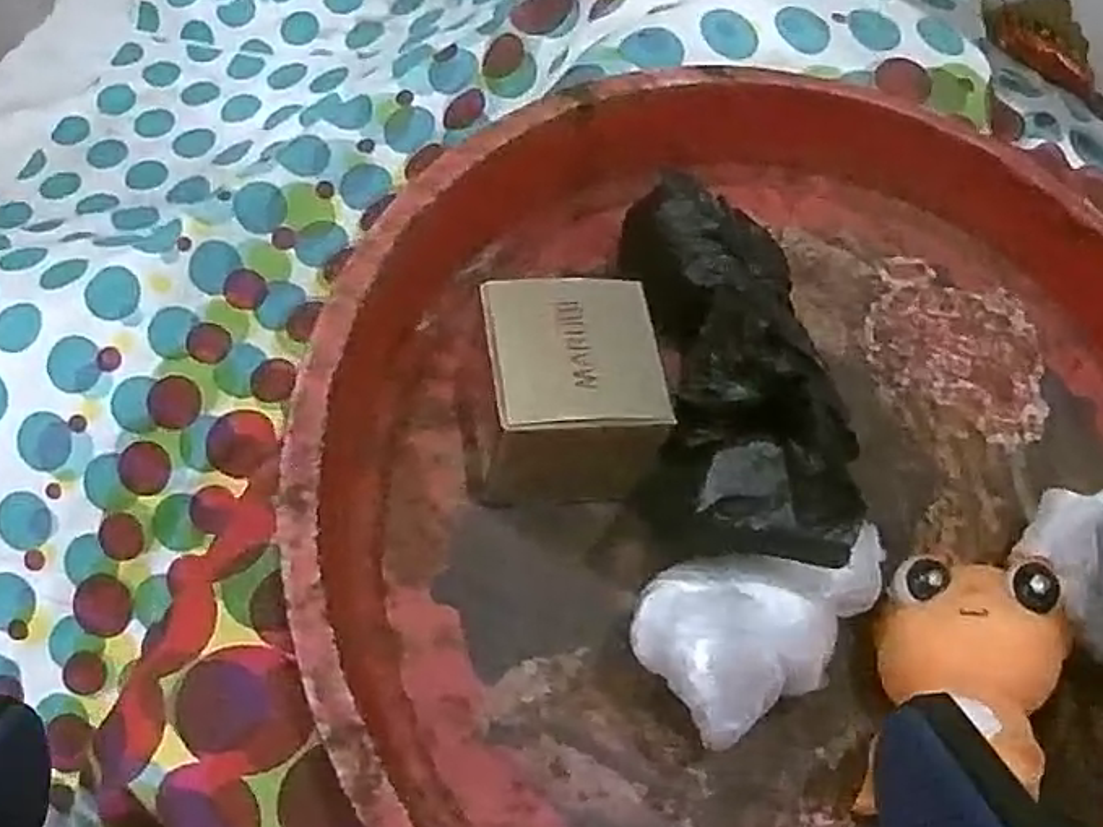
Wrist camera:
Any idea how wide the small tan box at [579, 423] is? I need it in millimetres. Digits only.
43

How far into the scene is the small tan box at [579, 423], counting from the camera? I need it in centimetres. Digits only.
23.9

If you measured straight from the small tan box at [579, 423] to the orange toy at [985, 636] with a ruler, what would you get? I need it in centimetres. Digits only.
11.6

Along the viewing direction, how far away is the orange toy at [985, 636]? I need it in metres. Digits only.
0.220

